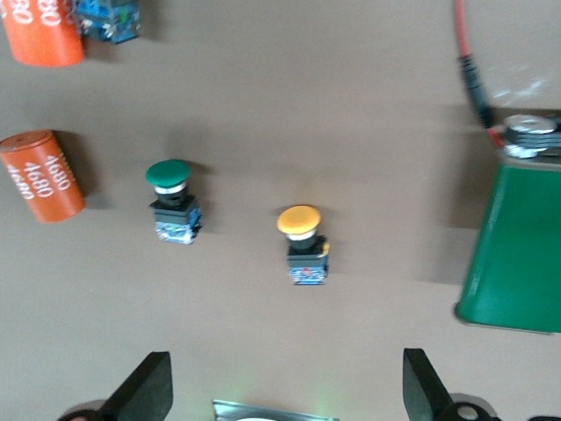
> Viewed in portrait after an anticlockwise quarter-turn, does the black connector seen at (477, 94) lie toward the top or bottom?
top
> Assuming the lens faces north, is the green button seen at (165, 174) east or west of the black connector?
west
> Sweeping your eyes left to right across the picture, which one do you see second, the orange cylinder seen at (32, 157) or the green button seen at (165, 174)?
the green button
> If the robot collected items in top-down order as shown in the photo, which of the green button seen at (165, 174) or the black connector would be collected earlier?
the black connector
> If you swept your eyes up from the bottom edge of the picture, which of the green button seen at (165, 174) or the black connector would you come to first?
the green button
